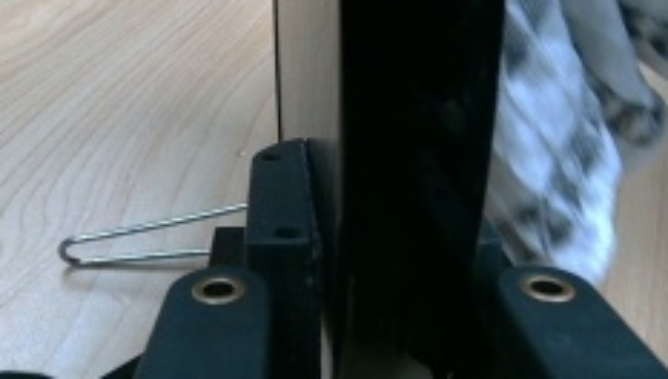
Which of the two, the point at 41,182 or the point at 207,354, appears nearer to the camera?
the point at 207,354

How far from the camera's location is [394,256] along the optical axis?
0.073 m

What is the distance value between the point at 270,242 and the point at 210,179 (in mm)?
158

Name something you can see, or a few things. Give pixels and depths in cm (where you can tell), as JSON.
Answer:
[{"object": "tray", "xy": [411, 84], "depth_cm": 6.5}, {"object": "thin bent wire", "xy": [144, 225]}]

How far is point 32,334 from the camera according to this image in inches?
7.01

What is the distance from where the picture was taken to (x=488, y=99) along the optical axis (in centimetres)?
6.7

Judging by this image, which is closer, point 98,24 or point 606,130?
point 606,130

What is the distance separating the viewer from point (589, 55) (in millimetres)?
161

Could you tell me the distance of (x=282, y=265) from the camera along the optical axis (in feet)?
0.271

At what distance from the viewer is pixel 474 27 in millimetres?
64

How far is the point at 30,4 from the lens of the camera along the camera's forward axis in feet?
0.924

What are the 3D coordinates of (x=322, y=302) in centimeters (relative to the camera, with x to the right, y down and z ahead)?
(-0.2, 1.6, 8.5)

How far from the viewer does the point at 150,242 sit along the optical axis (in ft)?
0.689

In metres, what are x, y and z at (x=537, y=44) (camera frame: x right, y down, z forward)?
(0.044, -0.031, 0.139)

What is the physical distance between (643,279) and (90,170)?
0.721 ft

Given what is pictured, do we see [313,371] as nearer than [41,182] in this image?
Yes

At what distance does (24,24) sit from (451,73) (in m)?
0.261

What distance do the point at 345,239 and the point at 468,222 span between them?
0.014m
